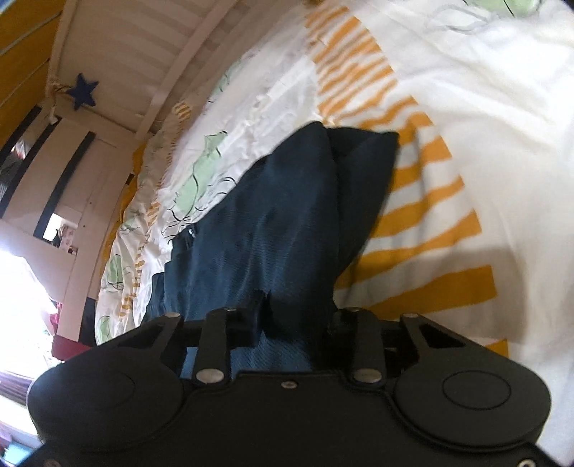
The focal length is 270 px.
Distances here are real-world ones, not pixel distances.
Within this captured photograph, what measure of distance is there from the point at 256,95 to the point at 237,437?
1.731 feet

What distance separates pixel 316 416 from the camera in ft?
0.147

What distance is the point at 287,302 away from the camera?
4.48 inches

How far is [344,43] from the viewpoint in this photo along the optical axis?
27.0cm

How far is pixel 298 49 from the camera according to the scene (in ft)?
1.289

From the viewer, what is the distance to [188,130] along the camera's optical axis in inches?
36.66

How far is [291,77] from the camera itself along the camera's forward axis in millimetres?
360

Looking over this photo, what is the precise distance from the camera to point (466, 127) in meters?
0.117

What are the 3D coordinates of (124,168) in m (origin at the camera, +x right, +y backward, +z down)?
(-0.946, -1.272, -0.382)

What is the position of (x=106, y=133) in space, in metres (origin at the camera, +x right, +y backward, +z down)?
(-1.097, -1.227, -0.606)

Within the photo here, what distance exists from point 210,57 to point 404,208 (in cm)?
126.9

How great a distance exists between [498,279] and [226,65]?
1.118 m

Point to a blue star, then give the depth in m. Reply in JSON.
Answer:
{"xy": [83, 89], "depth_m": 1.007}

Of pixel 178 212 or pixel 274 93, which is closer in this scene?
pixel 274 93

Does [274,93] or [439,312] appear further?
[274,93]

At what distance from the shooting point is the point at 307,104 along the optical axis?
0.947ft

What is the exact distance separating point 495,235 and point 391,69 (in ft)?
0.564

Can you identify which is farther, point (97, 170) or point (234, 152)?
point (97, 170)
